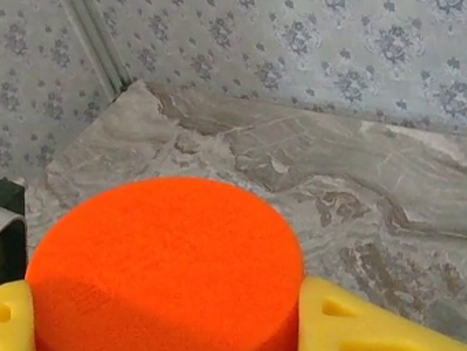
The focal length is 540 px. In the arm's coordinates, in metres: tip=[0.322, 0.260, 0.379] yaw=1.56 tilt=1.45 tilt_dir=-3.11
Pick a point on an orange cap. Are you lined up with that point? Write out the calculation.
Orange cap: pixel (166, 280)
Where the gripper would land, going straight down: (164, 318)
Gap right in the picture ≈ 0.004 m
Gap up in the picture ≈ 0.000 m
Picture right, in the arm's axes = (cos(yaw), sin(yaw)) = (cos(1.56), sin(1.56)) = (0.011, 1.000)
Picture up, in the arm's axes = (-sin(yaw), cos(yaw)) = (-1.000, 0.011)
Move = gap right × picture right + gap up × picture up = 0.004 × (0.011, 1.000) + 0.000 × (-1.000, 0.011) = (0.000, 0.004) m
New position = tip + move = (0.322, 0.260) + (0.000, 0.004) = (0.322, 0.264) m
Distance to move = √(0.000² + 0.004²) = 0.004 m
Lined up (within 0.02 m)? 0.004 < 0.02, so yes
